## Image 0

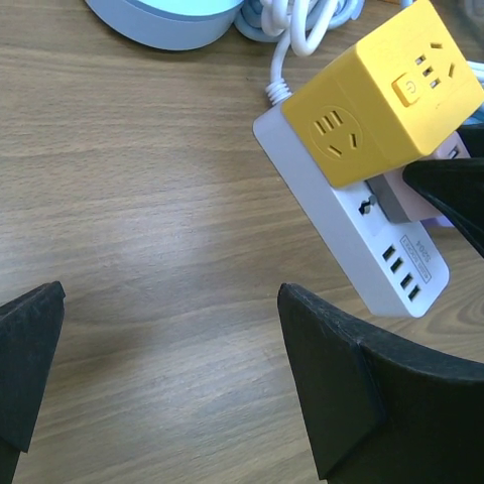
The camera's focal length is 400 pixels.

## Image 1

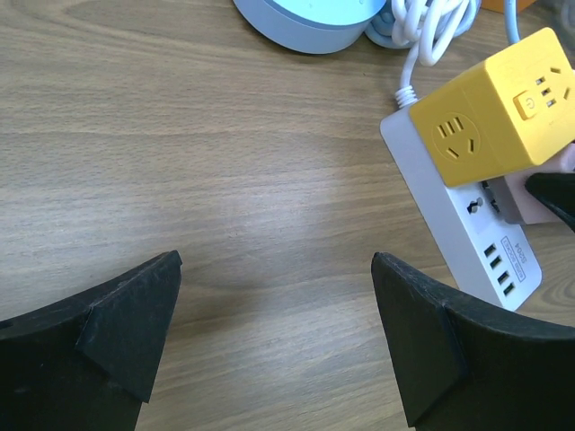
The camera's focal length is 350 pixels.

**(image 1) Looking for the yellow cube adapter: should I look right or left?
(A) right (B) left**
A

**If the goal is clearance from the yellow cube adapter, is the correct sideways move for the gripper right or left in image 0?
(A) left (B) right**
A

